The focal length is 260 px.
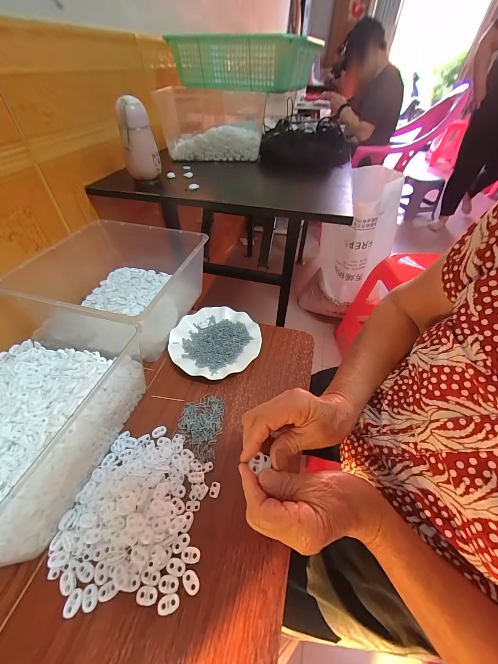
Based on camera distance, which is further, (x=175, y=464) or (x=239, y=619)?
(x=175, y=464)

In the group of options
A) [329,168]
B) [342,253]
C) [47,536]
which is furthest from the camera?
[342,253]

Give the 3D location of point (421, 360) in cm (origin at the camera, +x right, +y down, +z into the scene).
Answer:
(17.3, 2.9, 26.1)

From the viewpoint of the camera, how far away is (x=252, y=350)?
0.52 m

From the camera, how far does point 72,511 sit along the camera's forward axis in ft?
1.12

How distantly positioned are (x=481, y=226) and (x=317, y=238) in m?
1.85

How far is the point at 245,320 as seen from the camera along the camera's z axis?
57.2 cm

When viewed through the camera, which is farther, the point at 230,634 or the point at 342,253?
the point at 342,253

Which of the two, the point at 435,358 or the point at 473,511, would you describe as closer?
the point at 473,511

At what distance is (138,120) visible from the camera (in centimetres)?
54.9

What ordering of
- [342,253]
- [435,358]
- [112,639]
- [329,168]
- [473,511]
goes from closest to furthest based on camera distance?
[473,511]
[435,358]
[112,639]
[329,168]
[342,253]

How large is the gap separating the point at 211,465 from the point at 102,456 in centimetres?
16.7

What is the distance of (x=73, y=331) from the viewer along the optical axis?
547 mm

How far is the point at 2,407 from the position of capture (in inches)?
15.27

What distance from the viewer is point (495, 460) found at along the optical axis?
0.19 m

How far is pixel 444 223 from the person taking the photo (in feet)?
7.33

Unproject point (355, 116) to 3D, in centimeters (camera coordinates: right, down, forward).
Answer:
(61.8, -124.9, 150.5)

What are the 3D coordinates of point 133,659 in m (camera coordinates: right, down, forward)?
(-0.117, 0.332, 0.264)

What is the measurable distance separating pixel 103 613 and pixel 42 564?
97 millimetres

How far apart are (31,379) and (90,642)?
368 mm

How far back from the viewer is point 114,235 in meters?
0.66

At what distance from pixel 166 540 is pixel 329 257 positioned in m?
1.09

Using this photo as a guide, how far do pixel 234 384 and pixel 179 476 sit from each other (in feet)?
0.57
